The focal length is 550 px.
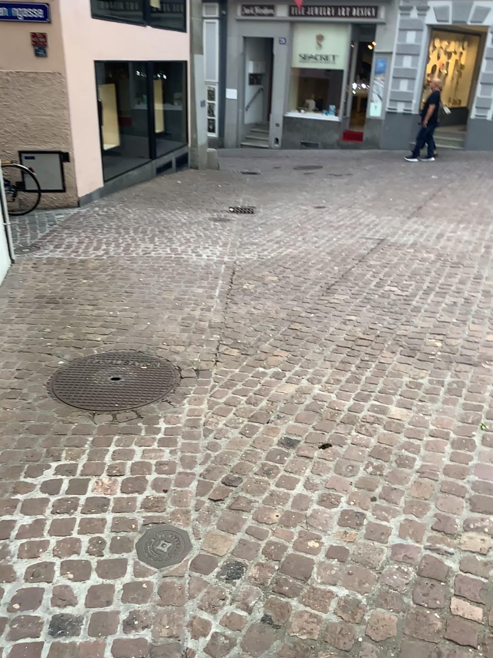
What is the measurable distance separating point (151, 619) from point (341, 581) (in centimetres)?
62

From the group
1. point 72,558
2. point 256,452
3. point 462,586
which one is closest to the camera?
point 462,586

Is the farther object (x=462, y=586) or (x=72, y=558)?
(x=72, y=558)

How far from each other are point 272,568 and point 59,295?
10.5 feet

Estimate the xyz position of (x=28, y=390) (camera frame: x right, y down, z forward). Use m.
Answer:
(-1.18, 0.37, 2.97)

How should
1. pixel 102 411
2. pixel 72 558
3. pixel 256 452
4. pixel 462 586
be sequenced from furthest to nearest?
pixel 102 411 > pixel 256 452 > pixel 72 558 > pixel 462 586

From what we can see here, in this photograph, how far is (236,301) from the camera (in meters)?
4.41

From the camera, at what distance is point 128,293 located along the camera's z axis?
4.54 meters

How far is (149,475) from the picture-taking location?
234cm

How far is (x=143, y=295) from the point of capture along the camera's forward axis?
449 centimetres

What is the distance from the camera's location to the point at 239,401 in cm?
294

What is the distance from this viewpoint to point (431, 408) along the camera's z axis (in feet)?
9.02

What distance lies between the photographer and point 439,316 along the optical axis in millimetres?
3928

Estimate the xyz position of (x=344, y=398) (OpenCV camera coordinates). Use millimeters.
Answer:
(524, 407, 2904)

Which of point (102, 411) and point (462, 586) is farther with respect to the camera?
point (102, 411)

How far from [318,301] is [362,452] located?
2.05m

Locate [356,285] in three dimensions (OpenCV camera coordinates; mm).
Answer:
(950, -311, 4656)

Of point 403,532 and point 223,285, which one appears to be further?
point 223,285

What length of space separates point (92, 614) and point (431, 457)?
1488 mm

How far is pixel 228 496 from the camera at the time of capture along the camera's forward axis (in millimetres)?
2217

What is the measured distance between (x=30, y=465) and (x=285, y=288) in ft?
9.13

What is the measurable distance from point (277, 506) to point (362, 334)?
1.80 m

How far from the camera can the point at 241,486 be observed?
2.28 metres
